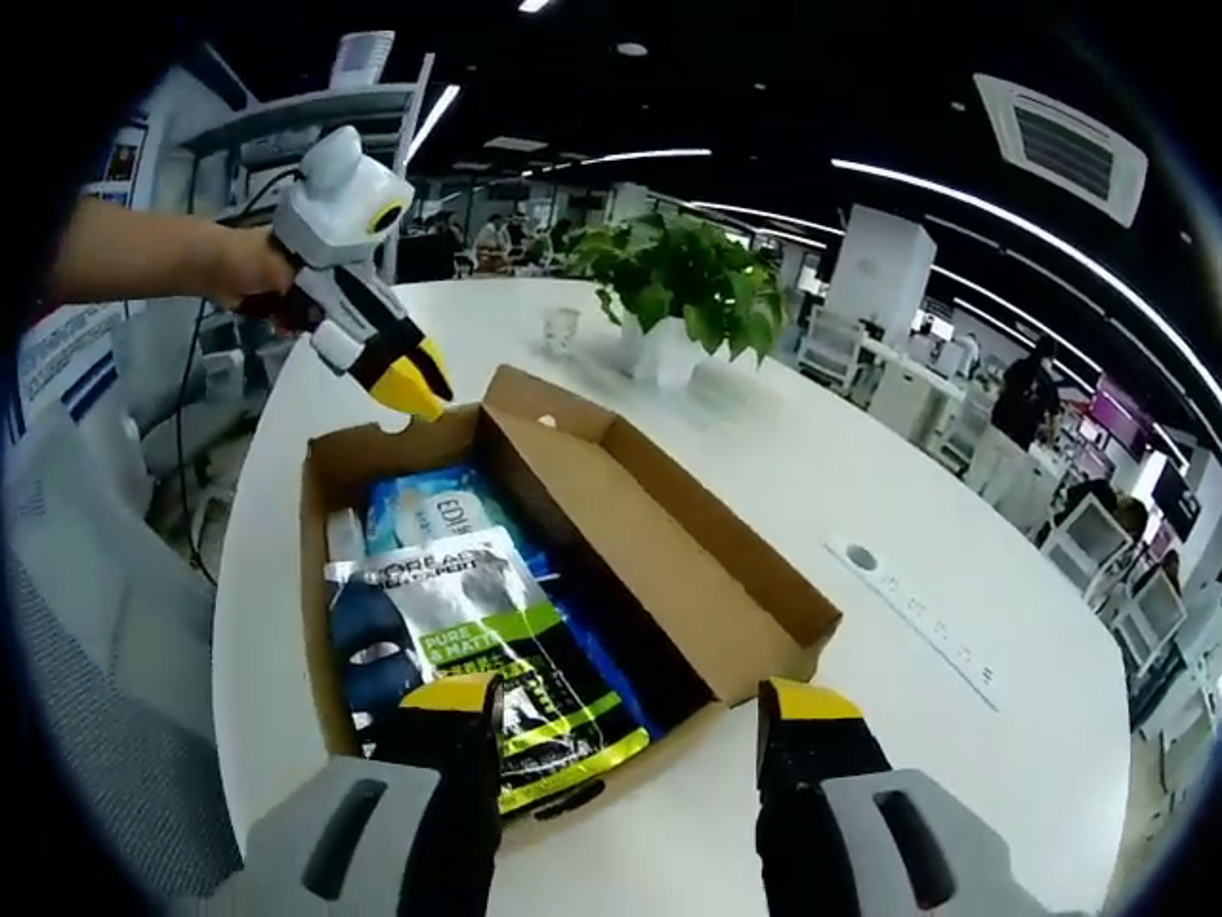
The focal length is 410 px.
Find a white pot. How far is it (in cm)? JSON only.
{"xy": [663, 358], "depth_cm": 64.2}
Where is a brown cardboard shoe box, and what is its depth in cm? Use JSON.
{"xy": [701, 612], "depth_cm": 22.2}
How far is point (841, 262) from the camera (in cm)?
425.2
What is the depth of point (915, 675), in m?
0.270
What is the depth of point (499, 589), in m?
0.207
